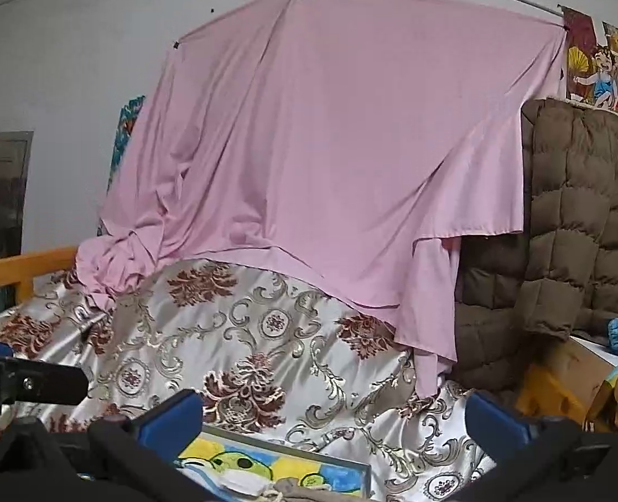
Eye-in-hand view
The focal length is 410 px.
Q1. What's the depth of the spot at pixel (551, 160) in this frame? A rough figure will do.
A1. 70 centimetres

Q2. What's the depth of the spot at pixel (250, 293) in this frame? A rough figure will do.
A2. 86 centimetres

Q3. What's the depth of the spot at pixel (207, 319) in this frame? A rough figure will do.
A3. 79 centimetres

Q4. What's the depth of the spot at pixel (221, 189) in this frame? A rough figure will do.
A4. 122 centimetres

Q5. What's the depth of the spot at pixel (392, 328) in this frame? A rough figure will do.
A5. 92 centimetres

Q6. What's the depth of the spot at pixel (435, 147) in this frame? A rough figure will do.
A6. 112 centimetres

